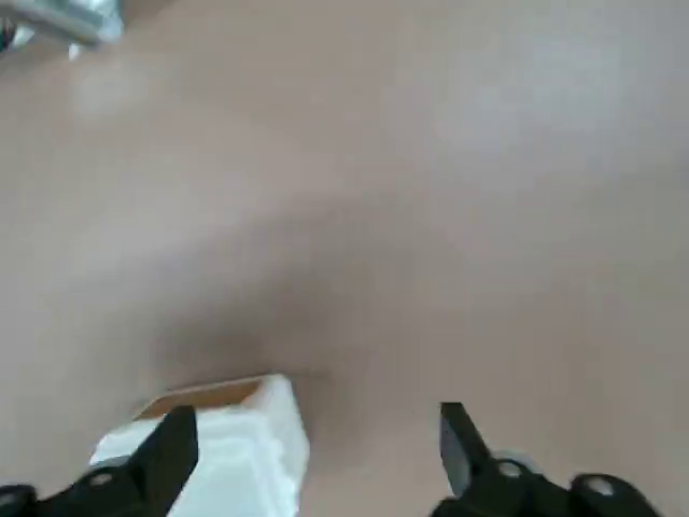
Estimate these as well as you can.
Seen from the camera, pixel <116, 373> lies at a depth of sixty-one centimetres.
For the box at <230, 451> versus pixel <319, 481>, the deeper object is pixel <319, 481>.
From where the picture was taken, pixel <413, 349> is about fifty-three centimetres away.
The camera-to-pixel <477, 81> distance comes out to forty-five centimetres.
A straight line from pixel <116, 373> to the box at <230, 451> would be twenty-seven centimetres long.
